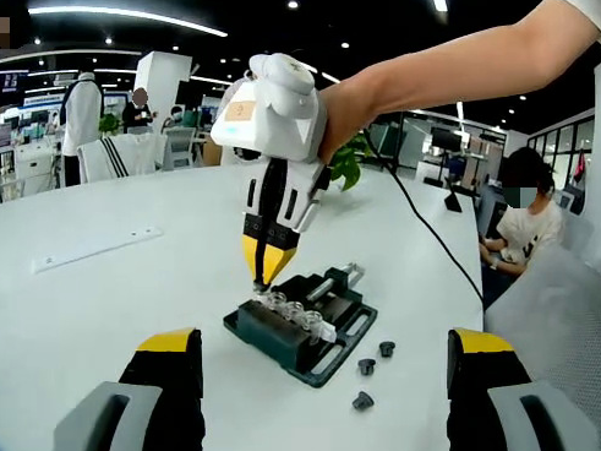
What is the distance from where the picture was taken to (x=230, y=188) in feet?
2.990

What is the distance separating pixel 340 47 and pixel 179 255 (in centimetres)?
471.4

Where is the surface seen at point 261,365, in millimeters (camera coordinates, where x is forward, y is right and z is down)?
(236, -42, 144)

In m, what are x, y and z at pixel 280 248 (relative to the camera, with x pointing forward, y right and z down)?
(0.236, -0.018, 0.021)

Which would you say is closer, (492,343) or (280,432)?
(492,343)

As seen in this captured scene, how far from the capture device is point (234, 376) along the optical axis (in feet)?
0.708

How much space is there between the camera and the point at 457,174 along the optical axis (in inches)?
158.82

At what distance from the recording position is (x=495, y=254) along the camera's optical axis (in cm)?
95.7

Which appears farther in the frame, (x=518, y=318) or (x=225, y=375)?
(x=518, y=318)

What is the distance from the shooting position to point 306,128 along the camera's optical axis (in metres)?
0.177

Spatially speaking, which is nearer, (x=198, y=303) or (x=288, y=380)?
(x=288, y=380)

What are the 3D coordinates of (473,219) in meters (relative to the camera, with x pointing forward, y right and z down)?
(0.876, 0.695, -0.021)

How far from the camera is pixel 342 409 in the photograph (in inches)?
7.54

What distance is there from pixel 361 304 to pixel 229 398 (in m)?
0.212

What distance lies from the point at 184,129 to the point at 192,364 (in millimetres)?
3118

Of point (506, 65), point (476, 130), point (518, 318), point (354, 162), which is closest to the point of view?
point (506, 65)

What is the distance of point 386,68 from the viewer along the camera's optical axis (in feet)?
0.639

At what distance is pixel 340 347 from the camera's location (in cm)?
27.0

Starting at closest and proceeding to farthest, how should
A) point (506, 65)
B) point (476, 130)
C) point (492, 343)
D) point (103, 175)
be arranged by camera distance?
point (492, 343) < point (506, 65) < point (103, 175) < point (476, 130)

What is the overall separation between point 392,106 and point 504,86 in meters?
0.123

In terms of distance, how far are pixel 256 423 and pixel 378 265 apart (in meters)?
0.375

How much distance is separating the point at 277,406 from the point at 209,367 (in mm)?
79

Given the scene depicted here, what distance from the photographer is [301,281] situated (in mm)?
357
